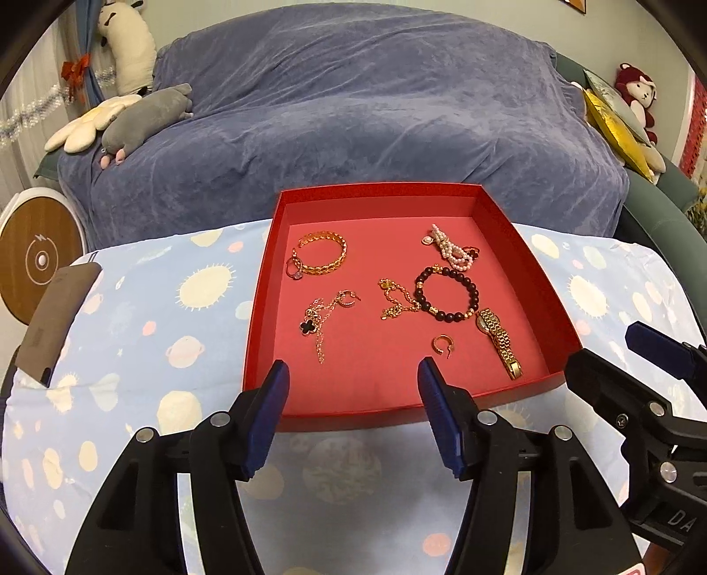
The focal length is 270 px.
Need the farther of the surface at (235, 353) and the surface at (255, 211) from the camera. the surface at (255, 211)
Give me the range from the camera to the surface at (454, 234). 30.4 cm, roughly.
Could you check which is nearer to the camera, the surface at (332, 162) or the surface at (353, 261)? That's the surface at (353, 261).
